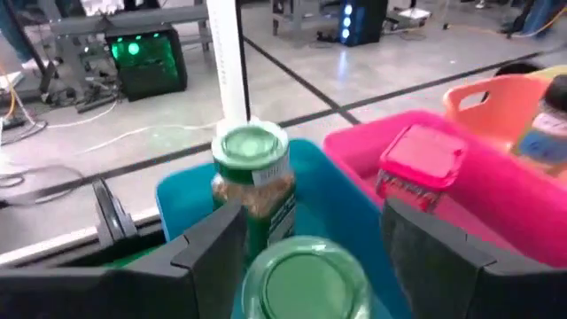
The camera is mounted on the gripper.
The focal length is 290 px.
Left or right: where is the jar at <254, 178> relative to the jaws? left
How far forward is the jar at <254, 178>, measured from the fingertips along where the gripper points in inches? 1.8 inches
